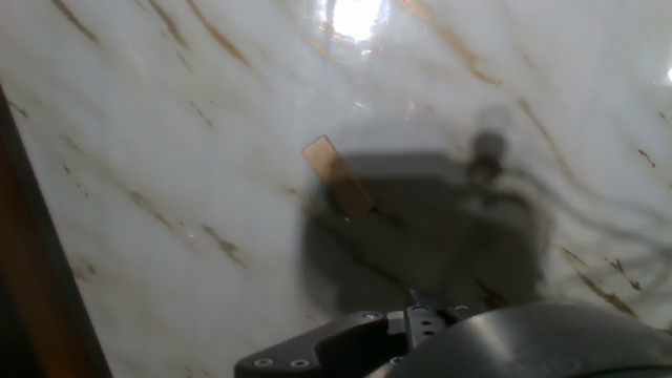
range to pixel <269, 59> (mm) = 397
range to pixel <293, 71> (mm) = 399
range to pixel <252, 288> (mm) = 446
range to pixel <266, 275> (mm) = 442
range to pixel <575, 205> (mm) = 421
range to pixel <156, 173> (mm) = 423
